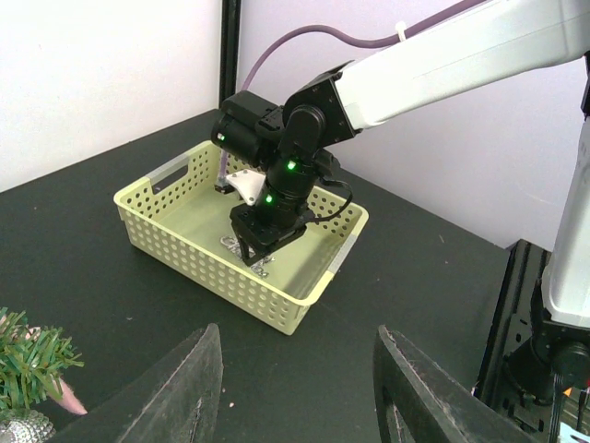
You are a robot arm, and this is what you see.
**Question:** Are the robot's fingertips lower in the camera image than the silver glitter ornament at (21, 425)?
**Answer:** No

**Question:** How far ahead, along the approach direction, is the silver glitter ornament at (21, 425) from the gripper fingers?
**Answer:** 51 millimeters

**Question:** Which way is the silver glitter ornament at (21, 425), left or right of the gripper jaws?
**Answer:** Left

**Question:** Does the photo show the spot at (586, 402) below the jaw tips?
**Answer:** Yes

